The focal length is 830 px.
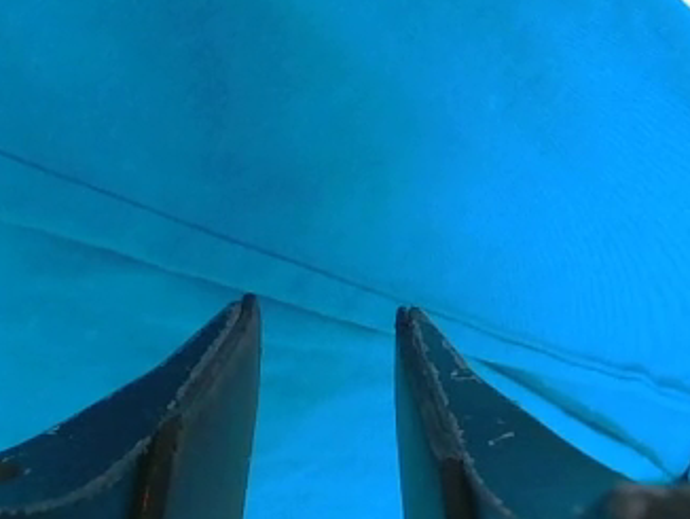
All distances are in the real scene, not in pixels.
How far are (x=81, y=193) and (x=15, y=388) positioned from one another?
0.051 m

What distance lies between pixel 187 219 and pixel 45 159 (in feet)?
0.109

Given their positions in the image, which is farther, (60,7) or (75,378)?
(75,378)

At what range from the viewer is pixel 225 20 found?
164 millimetres

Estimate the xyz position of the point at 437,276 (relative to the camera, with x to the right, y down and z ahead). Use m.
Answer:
(0.025, 0.004, 0.224)

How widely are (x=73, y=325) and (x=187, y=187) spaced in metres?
0.041

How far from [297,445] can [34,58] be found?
0.437ft

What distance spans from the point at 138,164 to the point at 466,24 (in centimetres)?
8.0

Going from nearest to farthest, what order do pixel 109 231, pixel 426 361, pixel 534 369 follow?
pixel 426 361 → pixel 109 231 → pixel 534 369

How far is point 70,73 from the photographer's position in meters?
0.158

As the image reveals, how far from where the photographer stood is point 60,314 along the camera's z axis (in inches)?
7.28

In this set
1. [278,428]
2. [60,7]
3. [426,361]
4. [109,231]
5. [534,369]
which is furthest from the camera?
[534,369]

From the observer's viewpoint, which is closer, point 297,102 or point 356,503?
point 297,102

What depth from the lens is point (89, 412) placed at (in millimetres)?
95

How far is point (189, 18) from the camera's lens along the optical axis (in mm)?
161

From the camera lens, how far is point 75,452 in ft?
0.268

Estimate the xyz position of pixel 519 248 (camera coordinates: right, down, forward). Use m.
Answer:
(0.049, -0.003, 0.233)

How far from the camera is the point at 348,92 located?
184 millimetres

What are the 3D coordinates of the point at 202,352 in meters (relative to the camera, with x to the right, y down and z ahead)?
(-0.020, 0.013, 0.116)

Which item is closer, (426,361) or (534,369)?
(426,361)

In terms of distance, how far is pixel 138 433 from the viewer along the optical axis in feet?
0.288

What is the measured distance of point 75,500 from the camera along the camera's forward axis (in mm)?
63

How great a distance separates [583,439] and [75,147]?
0.661 ft
